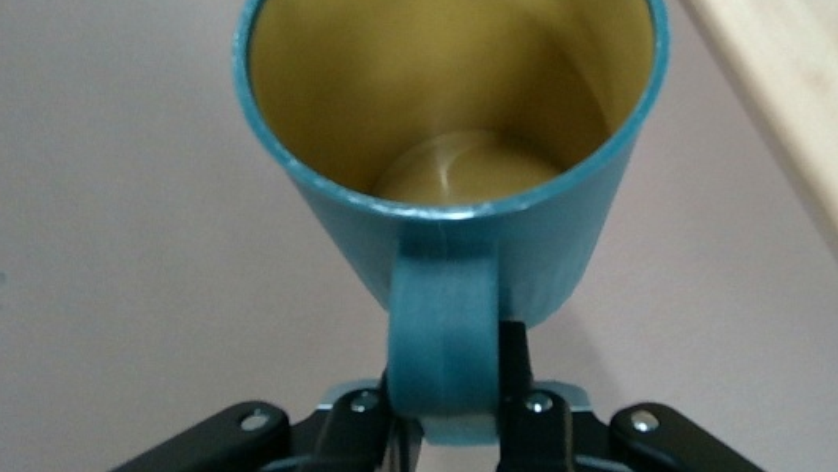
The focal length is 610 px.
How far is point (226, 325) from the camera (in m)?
0.270
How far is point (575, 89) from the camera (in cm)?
16.9
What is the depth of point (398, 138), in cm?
19.4
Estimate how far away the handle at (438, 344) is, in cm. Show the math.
Physical size ≈ 1.9 cm
Opposite edges: (389, 344), (497, 344)
Size in the image = 497 − 389 = 108 px
Distance from the camera = focal length × physical size ÷ size in the image = 610 × 1.9 ÷ 108 = 10.7 cm
